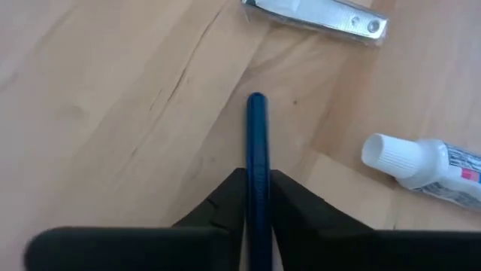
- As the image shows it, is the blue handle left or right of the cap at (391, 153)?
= left
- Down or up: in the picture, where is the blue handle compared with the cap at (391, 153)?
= down
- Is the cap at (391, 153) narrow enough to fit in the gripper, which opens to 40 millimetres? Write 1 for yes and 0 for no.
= 1
